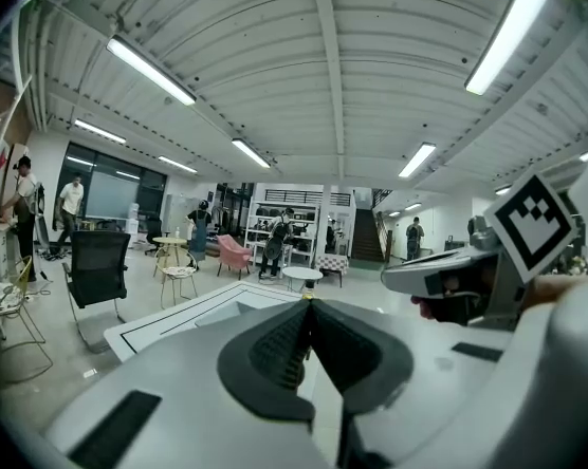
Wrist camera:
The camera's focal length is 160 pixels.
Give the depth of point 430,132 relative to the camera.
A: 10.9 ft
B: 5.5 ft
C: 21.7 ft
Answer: B
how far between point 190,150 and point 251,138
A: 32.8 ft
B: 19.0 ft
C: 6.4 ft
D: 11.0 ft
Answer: C
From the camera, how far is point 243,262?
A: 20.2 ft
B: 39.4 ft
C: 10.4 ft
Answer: C
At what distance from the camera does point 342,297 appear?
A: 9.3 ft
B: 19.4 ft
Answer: A
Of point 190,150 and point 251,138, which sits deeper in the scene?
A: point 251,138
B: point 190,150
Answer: B
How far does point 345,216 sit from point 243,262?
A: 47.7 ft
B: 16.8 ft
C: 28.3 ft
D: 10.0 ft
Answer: D
